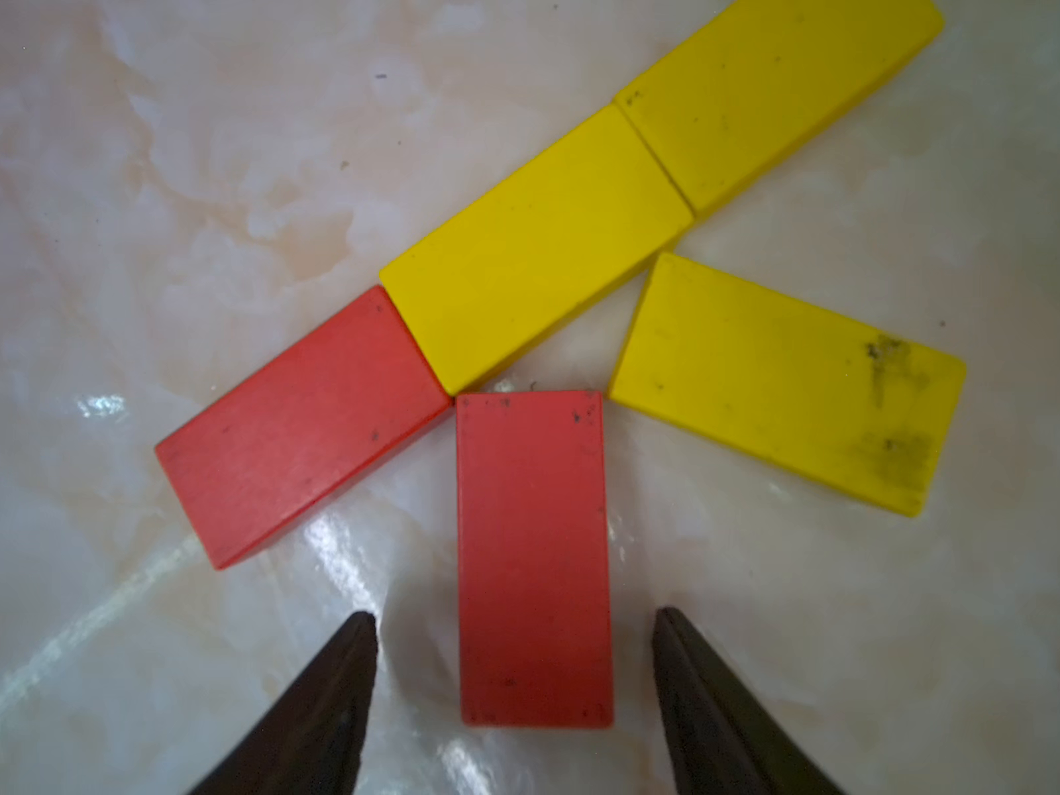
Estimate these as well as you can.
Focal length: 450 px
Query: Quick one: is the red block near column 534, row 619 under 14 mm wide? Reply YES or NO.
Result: NO
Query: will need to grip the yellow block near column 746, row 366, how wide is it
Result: 31 mm, roughly.
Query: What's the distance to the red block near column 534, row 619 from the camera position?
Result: 85 mm from the camera.
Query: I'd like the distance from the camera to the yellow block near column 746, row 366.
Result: It's 93 mm away.
